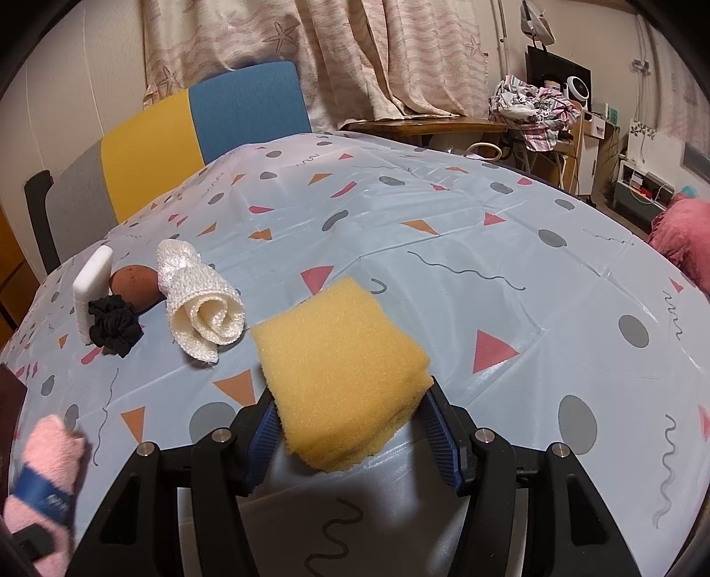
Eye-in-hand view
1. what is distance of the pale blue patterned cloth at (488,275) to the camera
17.6 centimeters.
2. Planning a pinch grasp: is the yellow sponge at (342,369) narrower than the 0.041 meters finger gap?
No.
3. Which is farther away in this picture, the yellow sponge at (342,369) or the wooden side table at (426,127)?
The wooden side table.
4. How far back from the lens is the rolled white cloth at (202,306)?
14.5 centimeters.
